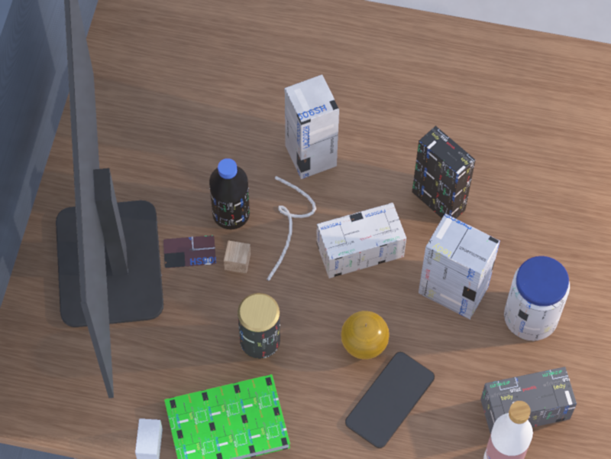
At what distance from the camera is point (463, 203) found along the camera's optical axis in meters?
2.749

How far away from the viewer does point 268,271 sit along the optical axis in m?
2.736

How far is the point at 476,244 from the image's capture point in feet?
8.401

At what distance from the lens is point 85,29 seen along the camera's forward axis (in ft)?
9.578

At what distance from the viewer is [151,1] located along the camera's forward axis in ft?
9.756

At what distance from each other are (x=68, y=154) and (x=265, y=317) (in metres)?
0.514

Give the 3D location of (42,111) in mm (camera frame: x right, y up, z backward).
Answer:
(-439, 197, -2735)

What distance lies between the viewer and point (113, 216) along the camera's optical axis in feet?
8.294

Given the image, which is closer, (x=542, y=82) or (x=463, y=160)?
(x=463, y=160)

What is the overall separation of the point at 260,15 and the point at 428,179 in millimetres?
485

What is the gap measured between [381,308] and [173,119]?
1.658 ft

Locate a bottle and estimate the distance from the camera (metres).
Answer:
[510, 434], 2.430 metres

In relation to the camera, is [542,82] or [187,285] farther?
[542,82]

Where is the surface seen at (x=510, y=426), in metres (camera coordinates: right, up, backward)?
(0.302, -0.290, -2.413)

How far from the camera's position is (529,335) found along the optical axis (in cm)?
265.8

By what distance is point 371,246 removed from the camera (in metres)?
2.676

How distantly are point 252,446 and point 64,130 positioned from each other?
26.47 inches
